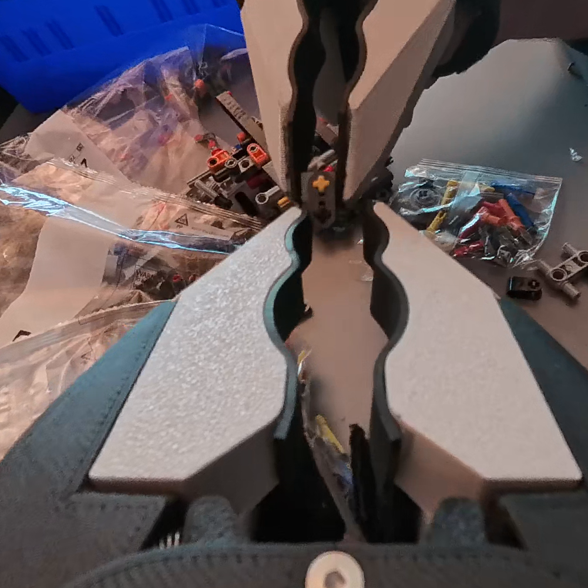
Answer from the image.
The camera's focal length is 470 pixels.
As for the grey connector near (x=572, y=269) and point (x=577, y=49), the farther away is point (x=577, y=49).
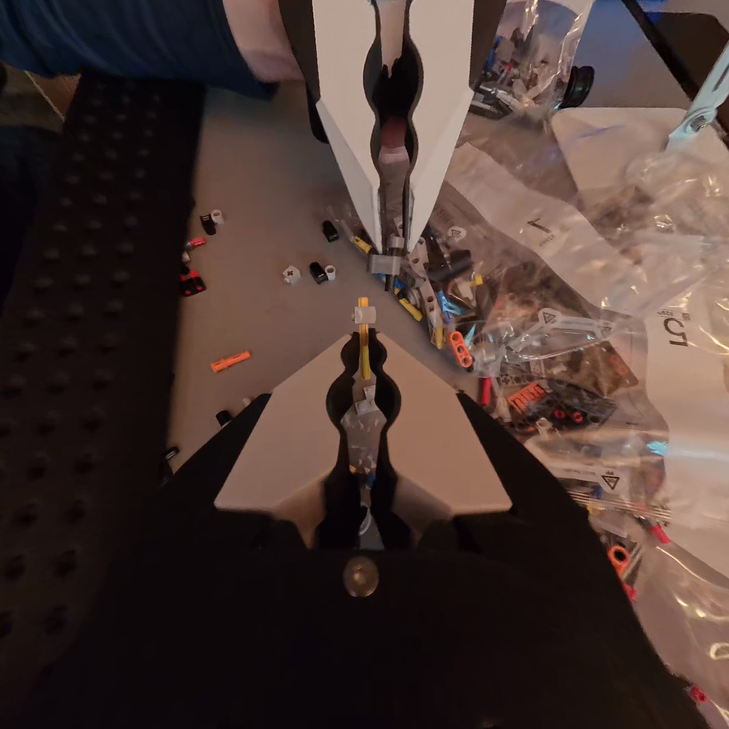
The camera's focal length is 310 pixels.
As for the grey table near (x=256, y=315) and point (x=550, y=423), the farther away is the grey table near (x=256, y=315).
